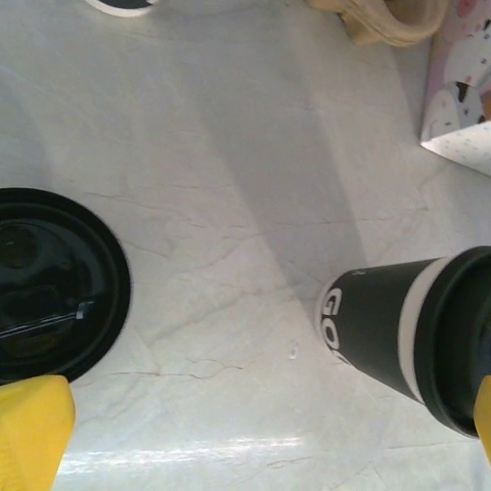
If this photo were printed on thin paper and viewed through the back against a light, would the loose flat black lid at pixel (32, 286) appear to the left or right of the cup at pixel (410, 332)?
Right
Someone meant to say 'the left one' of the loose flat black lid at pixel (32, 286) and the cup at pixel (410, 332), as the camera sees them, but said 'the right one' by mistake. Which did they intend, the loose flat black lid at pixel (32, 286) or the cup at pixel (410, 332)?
The loose flat black lid
